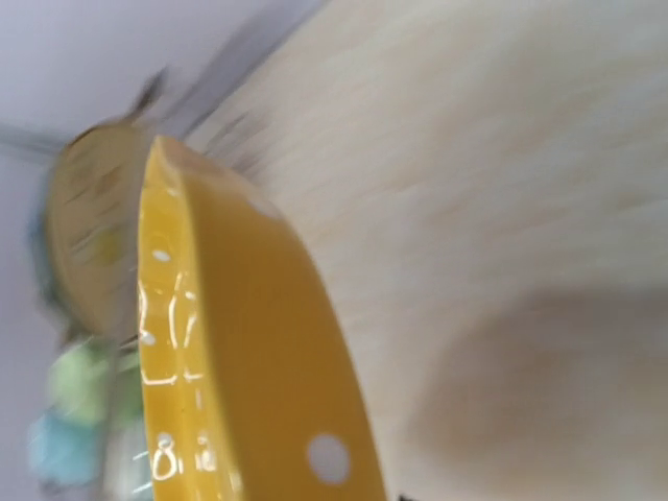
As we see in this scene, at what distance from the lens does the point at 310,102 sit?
1.453 feet

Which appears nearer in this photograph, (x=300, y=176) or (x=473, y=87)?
(x=473, y=87)

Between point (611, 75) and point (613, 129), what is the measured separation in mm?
26

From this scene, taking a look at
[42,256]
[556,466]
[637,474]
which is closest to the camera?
[637,474]

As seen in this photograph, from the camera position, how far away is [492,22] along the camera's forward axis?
277 mm

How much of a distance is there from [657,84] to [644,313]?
0.093 meters

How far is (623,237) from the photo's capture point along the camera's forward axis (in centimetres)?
19.2

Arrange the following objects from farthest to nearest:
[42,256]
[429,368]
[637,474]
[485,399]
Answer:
[42,256] → [429,368] → [485,399] → [637,474]

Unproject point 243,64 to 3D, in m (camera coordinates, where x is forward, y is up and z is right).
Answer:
(0.621, 0.226, -0.103)

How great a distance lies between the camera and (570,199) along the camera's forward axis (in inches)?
8.52

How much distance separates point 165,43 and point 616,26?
51.1cm

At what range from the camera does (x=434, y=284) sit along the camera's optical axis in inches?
10.86

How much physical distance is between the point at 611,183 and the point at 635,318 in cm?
5.6

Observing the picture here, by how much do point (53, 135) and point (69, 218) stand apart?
0.507m

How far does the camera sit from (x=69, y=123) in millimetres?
778

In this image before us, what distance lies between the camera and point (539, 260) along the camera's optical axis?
22.4 centimetres

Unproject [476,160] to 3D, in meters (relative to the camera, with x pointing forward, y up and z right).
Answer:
(0.269, 0.047, 0.077)

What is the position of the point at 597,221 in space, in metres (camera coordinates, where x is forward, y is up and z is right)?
(0.203, 0.012, 0.109)

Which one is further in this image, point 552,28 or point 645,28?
point 552,28

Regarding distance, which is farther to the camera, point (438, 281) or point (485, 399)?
point (438, 281)

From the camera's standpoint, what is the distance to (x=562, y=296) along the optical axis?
0.210 m

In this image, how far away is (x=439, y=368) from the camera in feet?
0.852

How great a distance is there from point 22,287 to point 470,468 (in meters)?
0.777
